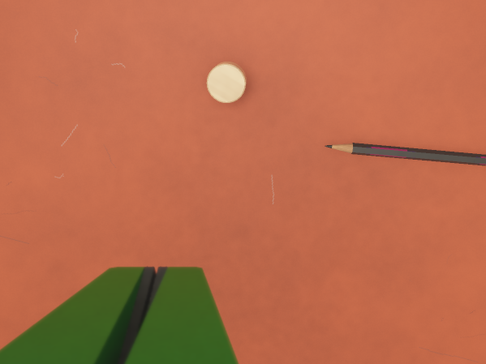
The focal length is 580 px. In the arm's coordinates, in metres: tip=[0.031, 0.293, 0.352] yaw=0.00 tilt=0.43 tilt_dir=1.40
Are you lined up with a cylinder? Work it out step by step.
Cylinder: at (226, 82)
Where the gripper would land: (227, 101)
Offset right in the picture ≈ 0.001 m
Offset up in the picture ≈ 0.014 m
Picture right, in the arm's axes = (cos(yaw), sin(yaw)) = (cos(0.00), sin(0.00)) = (1.000, 0.000)
Picture up, in the arm's axes = (-sin(yaw), cos(yaw)) = (0.000, 1.000)
Move = offset right · picture right + offset up · picture up = 0.001 · (1.000, 0.000) + 0.014 · (0.000, 1.000) = (0.001, 0.014) m
Goal = tip + move = (0.031, 0.293) + (0.001, 0.014) = (0.032, 0.307) m
Distance to move = √(0.001² + 0.014²) = 0.014 m
Lined up (within 0.02 m)? 0.014 < 0.02, so yes
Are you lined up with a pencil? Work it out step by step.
Pencil: at (436, 156)
Where the gripper would land: (227, 101)
Offset right in the picture ≈ 0.131 m
Offset up in the picture ≈ -0.036 m
Picture right, in the arm's axes = (cos(yaw), sin(yaw)) = (cos(0.00), sin(0.00)) = (1.000, 0.000)
Picture up, in the arm's axes = (-sin(yaw), cos(yaw)) = (0.000, 1.000)
Move = offset right · picture right + offset up · picture up = 0.131 · (1.000, 0.000) + (-0.036) · (0.000, 1.000) = (0.131, -0.036) m
Goal = tip + move = (0.031, 0.293) + (0.131, -0.036) = (0.162, 0.257) m
Distance to move = √(0.131² + (-0.036)²) = 0.136 m
Lined up (within 0.02 m)? 0.136 ≥ 0.02, so no
